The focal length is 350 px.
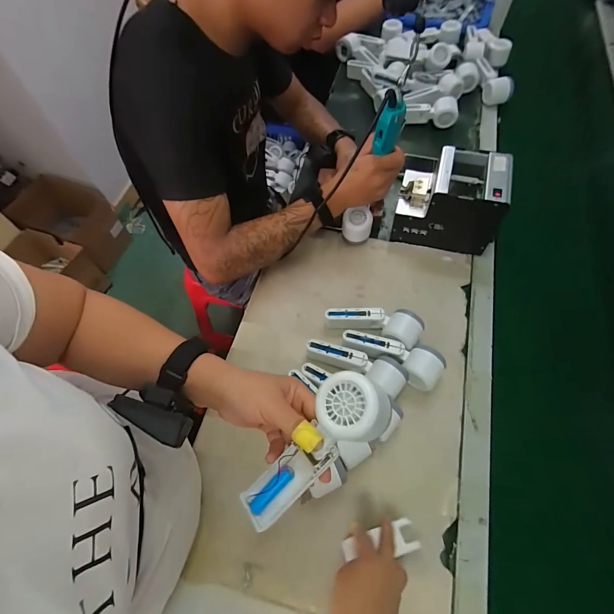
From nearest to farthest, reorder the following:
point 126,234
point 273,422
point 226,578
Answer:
point 273,422
point 226,578
point 126,234

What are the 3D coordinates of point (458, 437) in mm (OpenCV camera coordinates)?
(234, 201, 541)

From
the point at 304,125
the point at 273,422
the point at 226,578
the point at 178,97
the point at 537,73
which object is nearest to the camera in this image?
the point at 273,422

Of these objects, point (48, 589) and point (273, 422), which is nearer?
point (48, 589)

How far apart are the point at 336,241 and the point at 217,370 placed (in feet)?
1.51

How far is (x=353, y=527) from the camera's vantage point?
492 mm

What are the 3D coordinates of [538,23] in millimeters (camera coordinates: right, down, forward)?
(770, -944, 1169)

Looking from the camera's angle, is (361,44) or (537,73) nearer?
(361,44)

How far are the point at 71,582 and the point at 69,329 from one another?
0.686 feet

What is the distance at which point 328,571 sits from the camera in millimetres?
471

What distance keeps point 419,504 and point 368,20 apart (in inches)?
46.34

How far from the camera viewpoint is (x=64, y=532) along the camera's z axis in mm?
200

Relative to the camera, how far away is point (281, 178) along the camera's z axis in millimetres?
1292

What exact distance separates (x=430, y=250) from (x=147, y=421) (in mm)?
594

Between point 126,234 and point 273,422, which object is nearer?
point 273,422

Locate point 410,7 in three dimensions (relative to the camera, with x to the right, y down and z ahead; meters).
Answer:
(0.137, -0.396, 0.465)

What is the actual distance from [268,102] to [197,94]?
0.871ft

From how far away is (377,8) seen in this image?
93.2cm

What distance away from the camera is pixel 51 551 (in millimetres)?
192

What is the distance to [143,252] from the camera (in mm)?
1555

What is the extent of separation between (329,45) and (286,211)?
78.0 centimetres

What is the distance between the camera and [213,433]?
1.862ft

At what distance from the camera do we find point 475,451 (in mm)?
529
